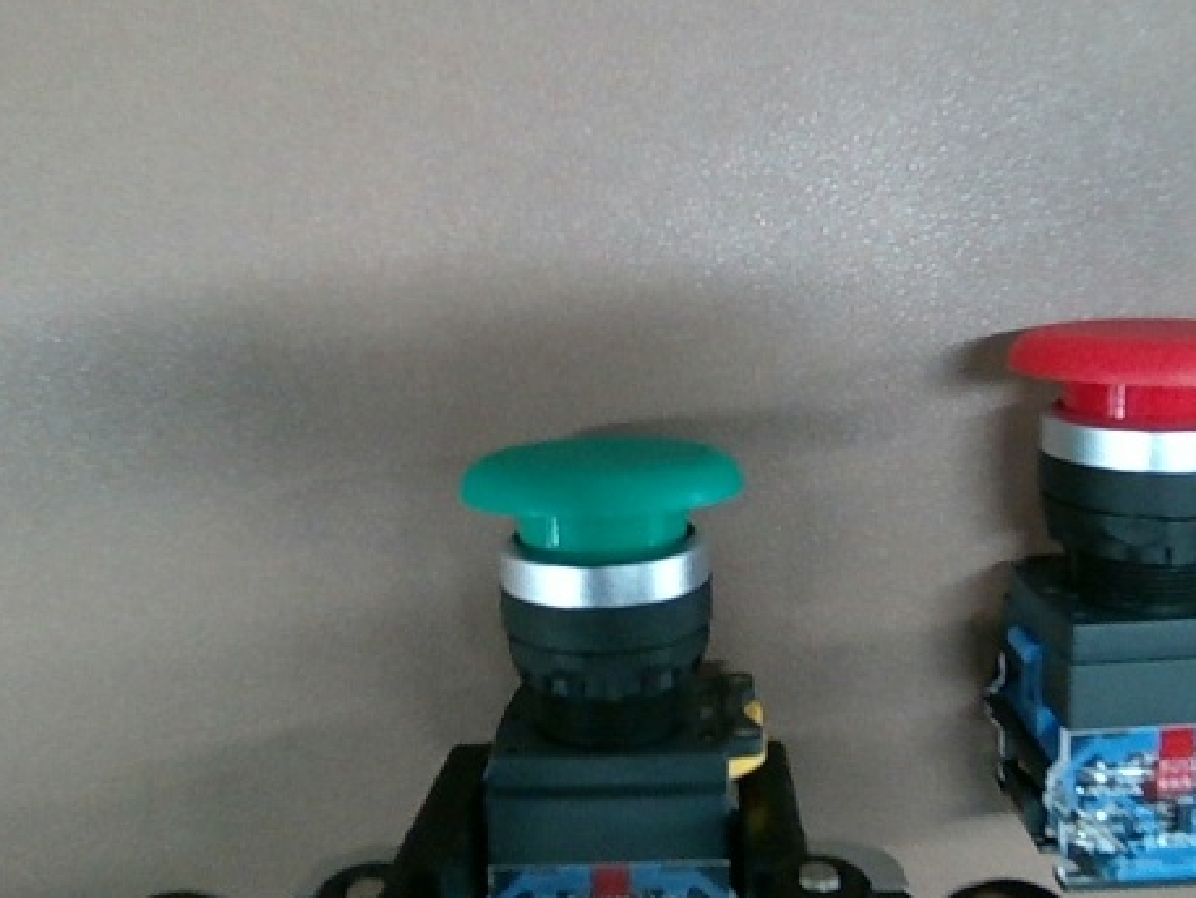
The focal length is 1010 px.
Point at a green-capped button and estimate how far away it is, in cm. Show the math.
Location: (604, 492)
Endpoints: (463, 499), (727, 499)
Span in pixels = 727 - 463 = 264 px
Physical span ≈ 3.5 cm
Depth = focal length × physical span / span in pixels = 1010 × 3.5 / 264 = 13.4 cm
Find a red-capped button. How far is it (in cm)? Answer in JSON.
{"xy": [1160, 361], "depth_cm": 12.8}
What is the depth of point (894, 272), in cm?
15.5
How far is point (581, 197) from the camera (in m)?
0.153
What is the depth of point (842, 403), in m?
0.158
